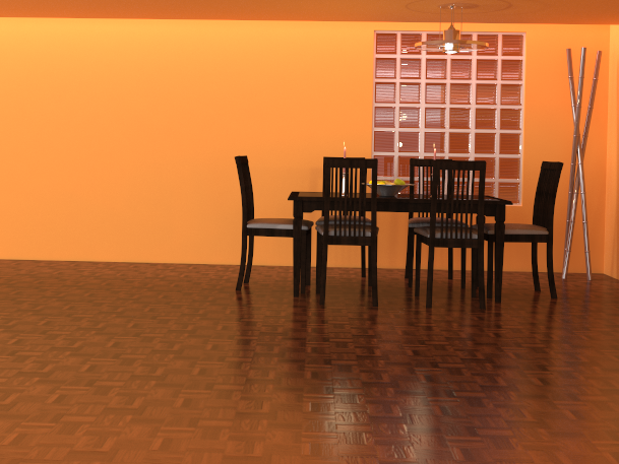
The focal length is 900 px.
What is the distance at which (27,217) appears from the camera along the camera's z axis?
6.55 m

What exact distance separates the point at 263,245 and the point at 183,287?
1.24 m

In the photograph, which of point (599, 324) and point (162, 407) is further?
point (599, 324)

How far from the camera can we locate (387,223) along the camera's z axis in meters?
6.54

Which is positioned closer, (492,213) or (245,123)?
(492,213)

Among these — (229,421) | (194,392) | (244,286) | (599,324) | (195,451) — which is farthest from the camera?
(244,286)

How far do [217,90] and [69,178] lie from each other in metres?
1.26

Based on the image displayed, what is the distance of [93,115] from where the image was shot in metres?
6.48

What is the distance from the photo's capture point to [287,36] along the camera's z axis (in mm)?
6426

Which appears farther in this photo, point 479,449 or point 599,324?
point 599,324

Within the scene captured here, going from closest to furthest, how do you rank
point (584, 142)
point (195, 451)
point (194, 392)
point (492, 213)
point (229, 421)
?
point (195, 451)
point (229, 421)
point (194, 392)
point (492, 213)
point (584, 142)

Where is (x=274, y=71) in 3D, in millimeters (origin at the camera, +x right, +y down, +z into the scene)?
(-249, -1160, 6447)

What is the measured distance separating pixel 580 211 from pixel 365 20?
209 centimetres

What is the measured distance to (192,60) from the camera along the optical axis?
644 cm

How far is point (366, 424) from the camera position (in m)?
2.80

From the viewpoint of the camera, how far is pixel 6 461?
7.83 ft

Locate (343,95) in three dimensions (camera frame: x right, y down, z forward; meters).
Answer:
(0.24, -0.98, 6.46)

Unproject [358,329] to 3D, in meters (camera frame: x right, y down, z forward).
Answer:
(0.23, 0.45, 4.28)

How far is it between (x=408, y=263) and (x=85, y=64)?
2.72 metres

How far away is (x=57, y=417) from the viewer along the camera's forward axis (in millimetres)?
2777

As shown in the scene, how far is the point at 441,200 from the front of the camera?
16.1 ft

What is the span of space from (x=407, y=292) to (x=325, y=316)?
973mm

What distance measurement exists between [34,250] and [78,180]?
615 millimetres
